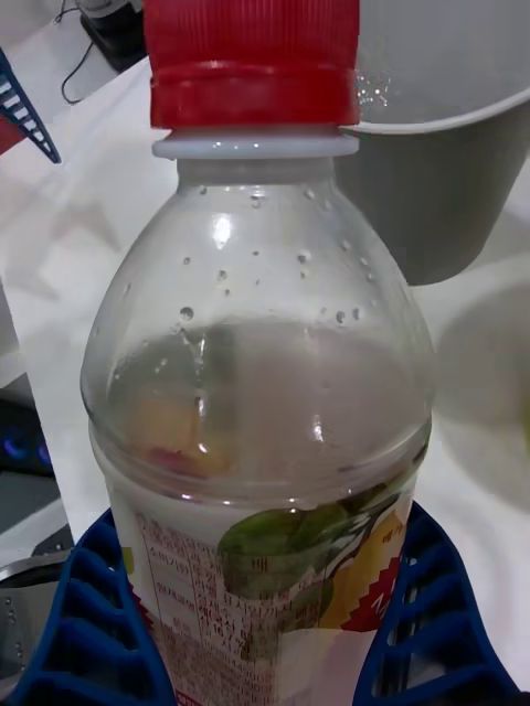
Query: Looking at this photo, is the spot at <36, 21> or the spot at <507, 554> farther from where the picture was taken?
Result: the spot at <36, 21>
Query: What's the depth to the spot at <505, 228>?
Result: roughly 457 millimetres
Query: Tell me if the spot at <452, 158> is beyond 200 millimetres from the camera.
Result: yep
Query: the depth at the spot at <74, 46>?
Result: roughly 2382 millimetres
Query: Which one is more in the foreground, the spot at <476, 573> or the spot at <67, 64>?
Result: the spot at <476, 573>
